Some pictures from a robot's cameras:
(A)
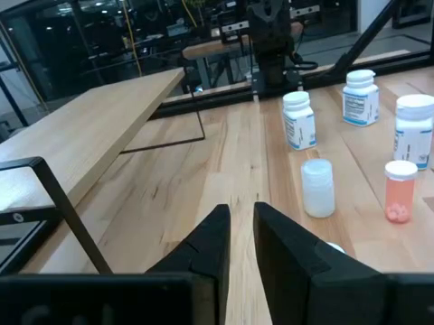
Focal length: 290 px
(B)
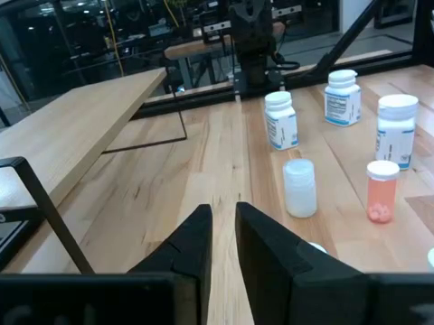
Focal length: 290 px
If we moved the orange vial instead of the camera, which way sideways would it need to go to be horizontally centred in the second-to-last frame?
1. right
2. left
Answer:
2
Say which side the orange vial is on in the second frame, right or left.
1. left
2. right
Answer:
2
